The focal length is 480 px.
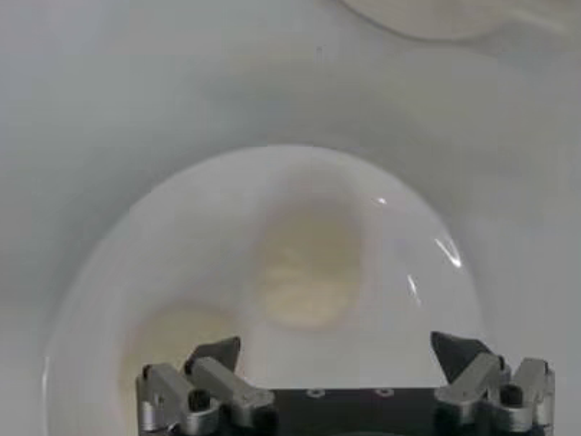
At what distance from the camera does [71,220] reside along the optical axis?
308mm

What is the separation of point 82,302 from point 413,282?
23.7 centimetres

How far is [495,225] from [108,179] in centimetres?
31.3

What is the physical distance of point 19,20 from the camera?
0.30 metres

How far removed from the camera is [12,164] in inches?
11.78

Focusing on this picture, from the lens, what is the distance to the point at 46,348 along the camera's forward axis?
30.1cm

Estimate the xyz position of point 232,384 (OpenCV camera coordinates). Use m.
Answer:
(-0.020, 0.057, 0.162)

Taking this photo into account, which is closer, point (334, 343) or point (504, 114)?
point (334, 343)

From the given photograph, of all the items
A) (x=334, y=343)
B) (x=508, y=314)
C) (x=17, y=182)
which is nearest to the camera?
(x=17, y=182)

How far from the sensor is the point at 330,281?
35.3 cm

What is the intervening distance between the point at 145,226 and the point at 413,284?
20.5 cm

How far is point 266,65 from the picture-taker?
1.149 feet

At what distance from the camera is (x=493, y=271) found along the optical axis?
0.40 meters

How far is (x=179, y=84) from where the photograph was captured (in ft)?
1.09

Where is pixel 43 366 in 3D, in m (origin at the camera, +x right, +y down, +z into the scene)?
(-0.153, 0.092, 0.299)

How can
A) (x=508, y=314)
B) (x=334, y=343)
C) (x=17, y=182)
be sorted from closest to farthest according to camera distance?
(x=17, y=182), (x=334, y=343), (x=508, y=314)

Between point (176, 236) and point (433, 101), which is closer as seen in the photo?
point (176, 236)

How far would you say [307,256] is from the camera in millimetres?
348

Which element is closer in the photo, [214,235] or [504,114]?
[214,235]

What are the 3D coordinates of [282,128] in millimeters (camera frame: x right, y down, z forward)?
(-5, -65, 352)

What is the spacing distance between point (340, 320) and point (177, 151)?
0.17 meters

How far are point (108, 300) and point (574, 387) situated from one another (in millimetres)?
420

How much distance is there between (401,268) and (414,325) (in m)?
0.05
